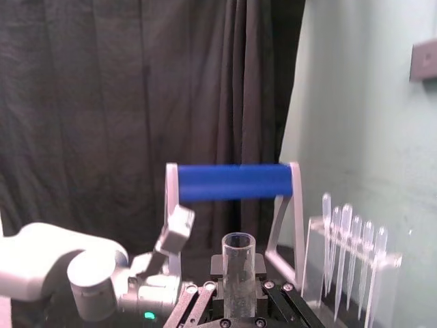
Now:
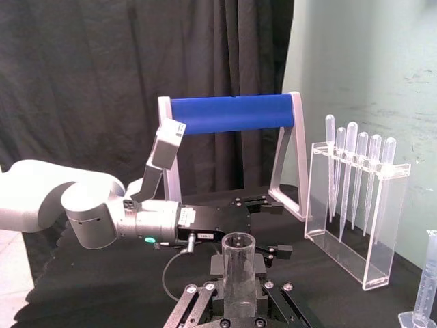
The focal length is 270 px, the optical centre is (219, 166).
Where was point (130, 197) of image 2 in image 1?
[135, 275]
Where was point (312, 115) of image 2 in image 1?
[309, 172]
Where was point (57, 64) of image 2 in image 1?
[70, 110]
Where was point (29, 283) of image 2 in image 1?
out of view
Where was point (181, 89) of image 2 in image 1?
[185, 141]
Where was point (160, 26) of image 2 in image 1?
[170, 83]
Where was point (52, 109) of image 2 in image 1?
[58, 151]
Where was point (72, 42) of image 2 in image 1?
[87, 91]
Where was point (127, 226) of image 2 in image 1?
[128, 301]
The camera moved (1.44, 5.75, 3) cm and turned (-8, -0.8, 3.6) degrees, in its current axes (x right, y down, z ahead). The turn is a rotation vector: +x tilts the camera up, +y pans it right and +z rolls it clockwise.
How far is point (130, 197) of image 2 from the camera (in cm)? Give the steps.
Same point in image 1: (135, 275)
Lens distortion: small
With the camera's turn undone = (135, 275) rotated by (8, 0.8, -3.6) degrees = (148, 238)
Parallax in y = 238 - 197 = 41 px
Pixels from centre = 238 - 166 = 72 px
Depth = (focal length * move down - pixels from centre * move ahead) / parallax = (270 * 5.75 - 72 * 3) / 41 = (1552.5 - 216) / 41 = 1336.5 / 41 = 32.6 cm
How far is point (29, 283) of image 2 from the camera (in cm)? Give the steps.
Same point in image 1: out of view, so can't triangulate
Depth by eye ~ 131.1 cm
